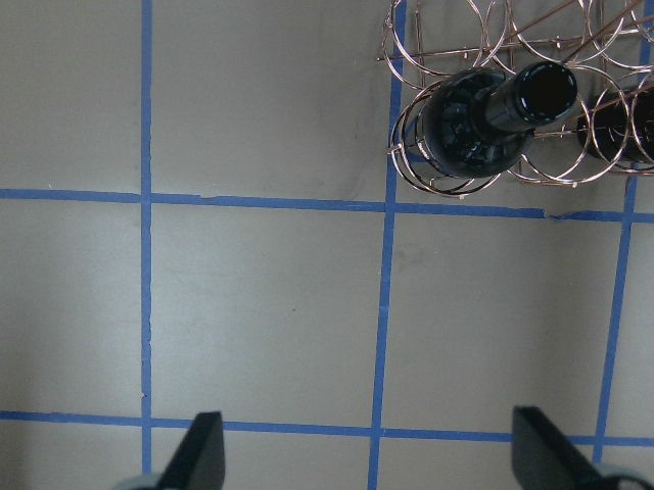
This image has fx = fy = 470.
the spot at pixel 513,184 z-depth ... 46.8 centimeters
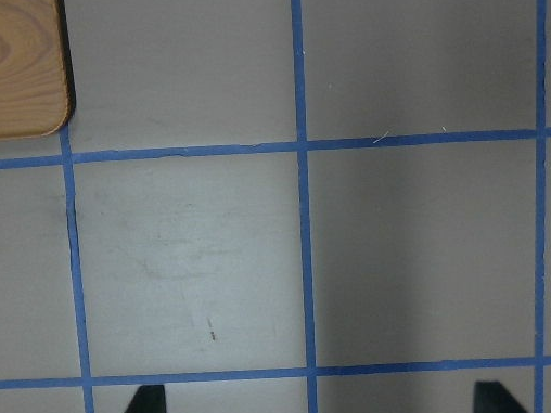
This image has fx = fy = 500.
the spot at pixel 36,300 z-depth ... 53.2 centimeters
